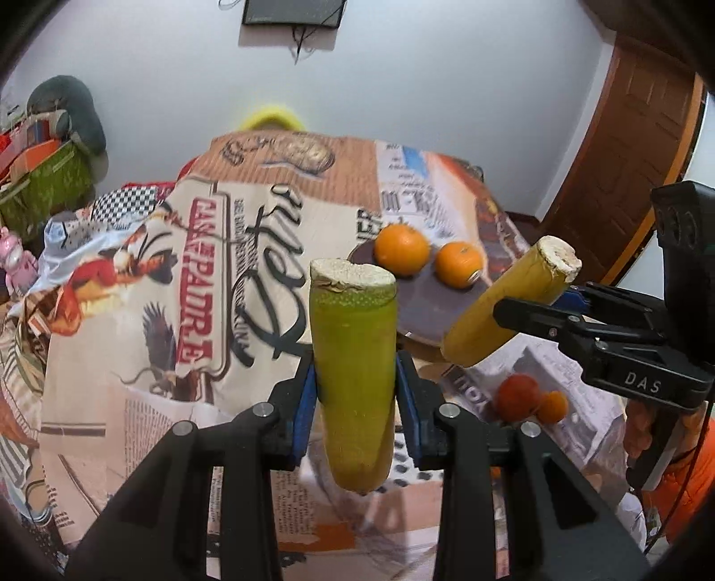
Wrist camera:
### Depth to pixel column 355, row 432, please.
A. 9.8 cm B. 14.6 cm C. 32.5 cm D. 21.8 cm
A

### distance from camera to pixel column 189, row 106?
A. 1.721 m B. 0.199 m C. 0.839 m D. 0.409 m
C

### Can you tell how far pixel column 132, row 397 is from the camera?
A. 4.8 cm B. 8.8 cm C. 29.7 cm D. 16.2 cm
D

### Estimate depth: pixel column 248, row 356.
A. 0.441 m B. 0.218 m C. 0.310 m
B

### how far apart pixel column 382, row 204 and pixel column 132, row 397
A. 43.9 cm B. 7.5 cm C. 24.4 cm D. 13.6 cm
A

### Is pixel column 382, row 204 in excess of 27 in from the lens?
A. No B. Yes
A

